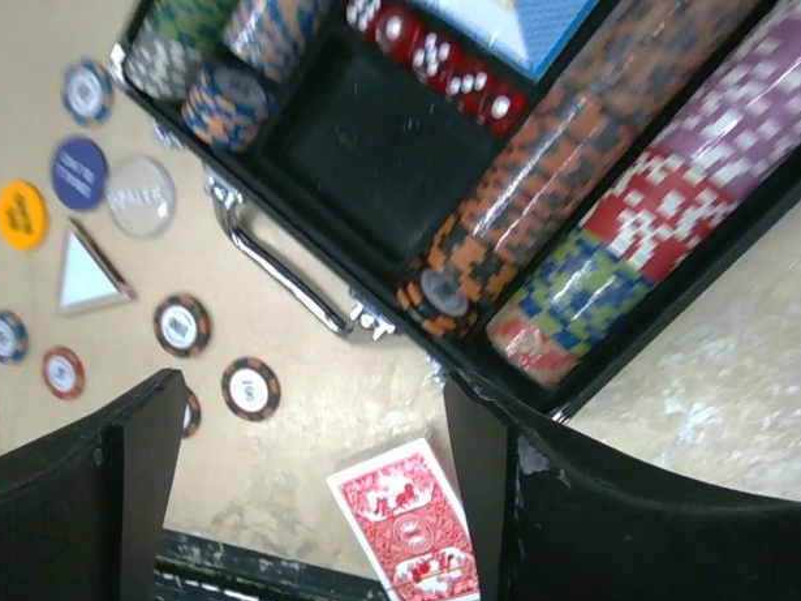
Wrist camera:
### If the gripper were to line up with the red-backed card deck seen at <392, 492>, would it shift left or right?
Right

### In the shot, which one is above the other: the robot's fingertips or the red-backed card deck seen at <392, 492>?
The robot's fingertips

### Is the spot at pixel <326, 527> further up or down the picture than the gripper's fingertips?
Down

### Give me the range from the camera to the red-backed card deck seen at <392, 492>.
30.4 cm

